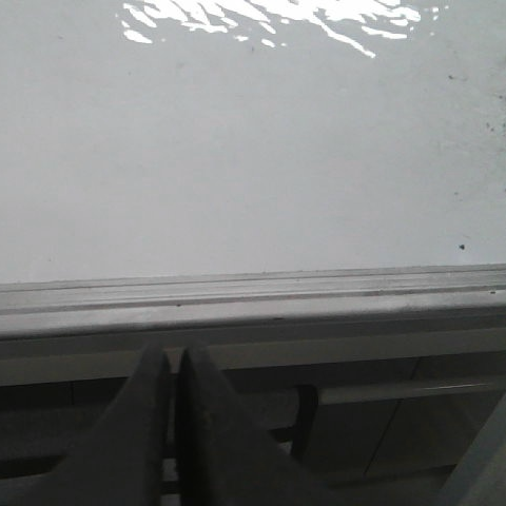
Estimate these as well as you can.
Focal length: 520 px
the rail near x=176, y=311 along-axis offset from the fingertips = 79mm
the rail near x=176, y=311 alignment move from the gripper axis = right by 1mm, then down by 27mm
